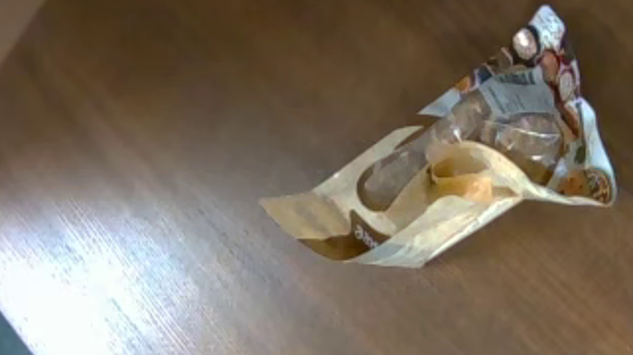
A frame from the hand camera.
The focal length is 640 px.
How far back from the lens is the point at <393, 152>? 40.7 centimetres.
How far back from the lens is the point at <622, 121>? 36.9 centimetres.
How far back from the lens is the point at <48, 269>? 53.1 centimetres.
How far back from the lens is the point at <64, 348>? 51.7 centimetres.
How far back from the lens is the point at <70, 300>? 52.0 centimetres.
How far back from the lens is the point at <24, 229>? 54.6 centimetres.
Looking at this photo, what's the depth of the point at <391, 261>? 37.4 centimetres.
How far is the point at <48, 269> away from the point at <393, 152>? 30.5 centimetres.
